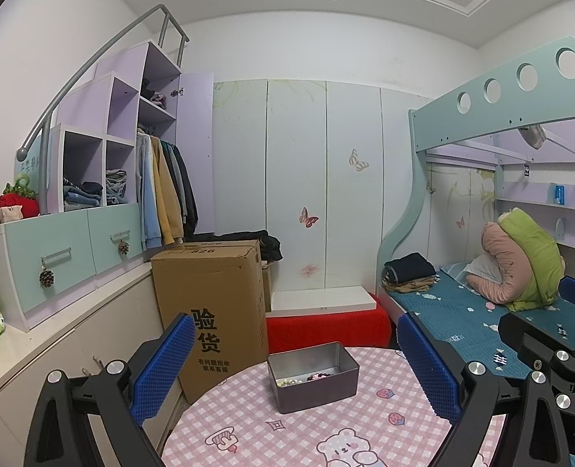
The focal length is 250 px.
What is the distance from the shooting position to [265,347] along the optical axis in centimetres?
120.1

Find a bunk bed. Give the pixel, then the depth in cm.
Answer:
(447, 311), 114.5 cm

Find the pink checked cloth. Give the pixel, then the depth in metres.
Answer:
(297,440), 0.287 metres

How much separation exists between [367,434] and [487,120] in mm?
1258

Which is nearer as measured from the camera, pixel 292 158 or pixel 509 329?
pixel 509 329

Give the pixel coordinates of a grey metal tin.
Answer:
[313,378]

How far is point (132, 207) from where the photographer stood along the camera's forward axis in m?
1.006

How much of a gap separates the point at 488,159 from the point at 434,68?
892mm

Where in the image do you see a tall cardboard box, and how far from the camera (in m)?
(215, 309), 0.997 m

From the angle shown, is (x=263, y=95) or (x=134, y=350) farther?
(x=263, y=95)

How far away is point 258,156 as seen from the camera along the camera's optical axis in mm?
1626

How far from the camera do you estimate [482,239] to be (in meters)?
1.375

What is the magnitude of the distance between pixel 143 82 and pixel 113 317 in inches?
48.75

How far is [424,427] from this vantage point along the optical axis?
268 mm

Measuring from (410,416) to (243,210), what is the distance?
60.19 inches

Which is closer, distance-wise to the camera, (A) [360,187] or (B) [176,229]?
(B) [176,229]

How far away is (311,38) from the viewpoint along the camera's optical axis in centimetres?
149.9

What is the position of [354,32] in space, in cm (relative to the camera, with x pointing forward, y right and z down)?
(148.9, 50.2, -159.4)

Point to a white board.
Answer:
(323, 300)

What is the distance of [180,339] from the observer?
0.315ft

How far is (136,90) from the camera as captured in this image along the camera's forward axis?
96.7 cm

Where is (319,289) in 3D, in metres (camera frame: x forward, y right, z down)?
(1.746, 0.225, 0.391)
